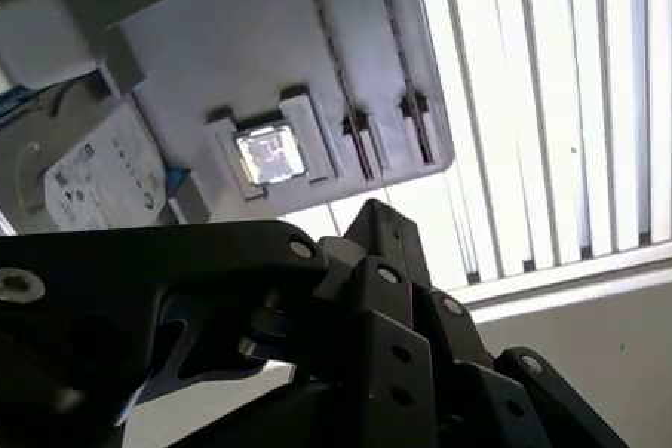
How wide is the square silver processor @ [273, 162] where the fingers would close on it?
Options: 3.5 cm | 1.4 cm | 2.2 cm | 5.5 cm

3.5 cm

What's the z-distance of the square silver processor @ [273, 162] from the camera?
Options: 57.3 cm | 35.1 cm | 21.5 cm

35.1 cm

